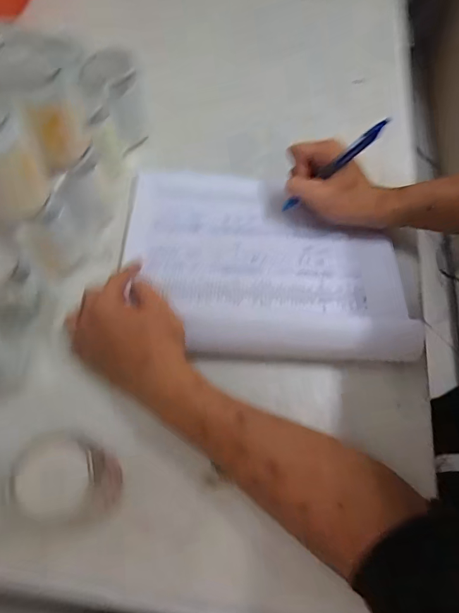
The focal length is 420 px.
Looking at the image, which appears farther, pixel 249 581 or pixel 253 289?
pixel 253 289

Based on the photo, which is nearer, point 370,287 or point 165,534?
point 165,534

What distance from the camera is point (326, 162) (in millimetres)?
440

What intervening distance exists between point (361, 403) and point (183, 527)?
203 millimetres

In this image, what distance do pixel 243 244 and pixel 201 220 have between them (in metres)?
0.055

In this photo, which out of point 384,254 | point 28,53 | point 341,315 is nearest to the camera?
point 28,53

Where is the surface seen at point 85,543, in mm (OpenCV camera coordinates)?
(-116, 189, 335)

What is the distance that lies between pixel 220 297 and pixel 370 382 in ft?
0.562

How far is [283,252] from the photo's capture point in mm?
455

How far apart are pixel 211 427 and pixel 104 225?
24.9 cm

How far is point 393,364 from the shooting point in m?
0.414

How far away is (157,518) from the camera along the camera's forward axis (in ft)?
1.155

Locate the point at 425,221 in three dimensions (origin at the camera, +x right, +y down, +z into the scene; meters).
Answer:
(0.211, -0.091, 0.449)

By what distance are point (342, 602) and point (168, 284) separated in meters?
0.311

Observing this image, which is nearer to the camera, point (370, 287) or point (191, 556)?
point (191, 556)

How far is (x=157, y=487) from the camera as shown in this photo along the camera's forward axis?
0.360 m

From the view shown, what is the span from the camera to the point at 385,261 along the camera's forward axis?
459mm

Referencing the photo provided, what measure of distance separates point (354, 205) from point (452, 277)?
106.1 centimetres

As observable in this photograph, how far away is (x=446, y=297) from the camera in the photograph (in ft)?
4.423

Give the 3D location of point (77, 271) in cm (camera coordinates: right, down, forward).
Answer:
(-15.8, -3.7, 43.4)

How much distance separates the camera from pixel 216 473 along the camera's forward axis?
366mm

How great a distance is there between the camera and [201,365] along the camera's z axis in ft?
1.319

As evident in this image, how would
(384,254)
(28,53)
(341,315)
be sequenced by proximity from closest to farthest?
(28,53) → (341,315) → (384,254)
